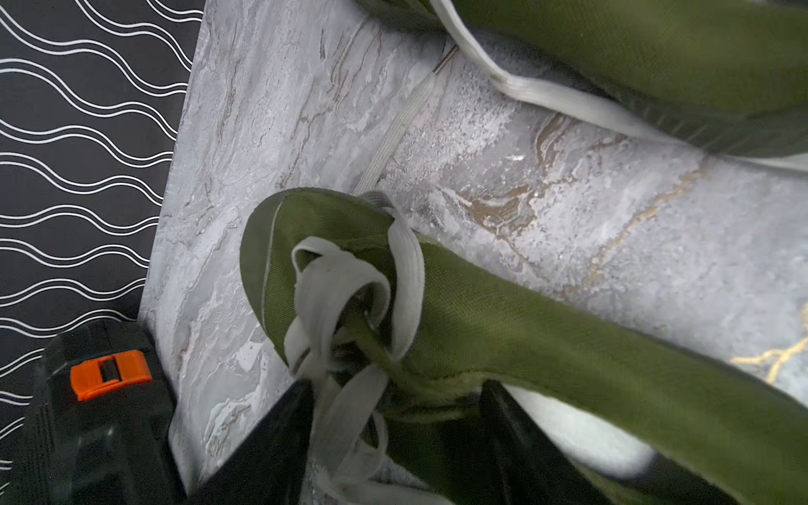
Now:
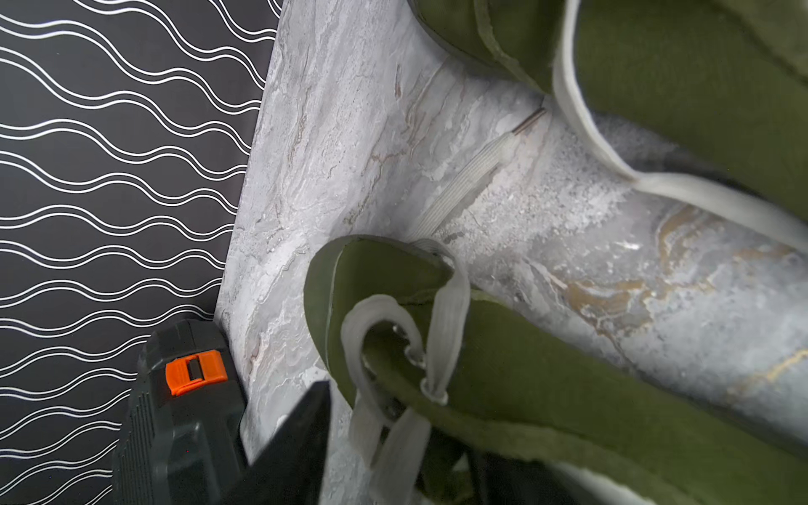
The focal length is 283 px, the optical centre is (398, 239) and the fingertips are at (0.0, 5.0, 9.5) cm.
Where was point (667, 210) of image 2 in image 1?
[541, 123]
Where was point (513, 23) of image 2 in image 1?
out of view
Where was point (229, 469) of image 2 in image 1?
[153, 478]
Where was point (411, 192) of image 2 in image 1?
[337, 146]
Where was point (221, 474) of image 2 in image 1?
[143, 483]
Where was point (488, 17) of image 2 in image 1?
out of view
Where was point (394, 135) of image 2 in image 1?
[320, 95]
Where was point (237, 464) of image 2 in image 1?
[163, 472]
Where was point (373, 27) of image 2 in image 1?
out of view
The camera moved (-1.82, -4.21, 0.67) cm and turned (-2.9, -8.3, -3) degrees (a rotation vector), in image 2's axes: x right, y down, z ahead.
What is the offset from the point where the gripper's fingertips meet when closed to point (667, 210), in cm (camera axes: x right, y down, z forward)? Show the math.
In image 1: (541, 123)
Lens distortion: small
With the camera's turn undone = (541, 123) rotated by (2.9, 8.3, 3) degrees = (608, 104)
Shift in y = 104 − 210 = -106 px
Pixels from centre = 104 − 239 = -135 px
Depth = (focal length × move down − pixels from centre × move ahead) ÷ shift = (283 × (-4.21) − (-135) × 0.67) ÷ (-106) = (-1191.43 − (-90.45)) ÷ (-106) = -1100.98 ÷ (-106) = 10.4 cm
Right of the camera = (x − centre x) × depth ÷ focal length = (667 − 398) × 10.4 ÷ 283 = 9.9 cm
Down from the camera = (y − centre y) × depth ÷ focal length = (210 − 239) × 10.4 ÷ 283 = -1.1 cm
Offset = (right, down, depth) − fingertips = (9.9, -1.1, 10.4) − (0.0, 5.0, 9.5) = (9.9, -6.1, 0.9) cm
Would the fingertips close on that exact spot? no
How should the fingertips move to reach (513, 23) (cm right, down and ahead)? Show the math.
In image 1: out of view, so can't triangulate
Depth by eye ≈ 9.6 cm
Right of the camera ≈ 3.9 cm
Down from the camera ≈ -6.9 cm
Offset = (right, down, depth) − fingertips = (3.9, -6.9, 9.6) − (0.0, 5.0, 9.5) = (3.9, -11.9, 0.1) cm
Would the fingertips close on that exact spot? no
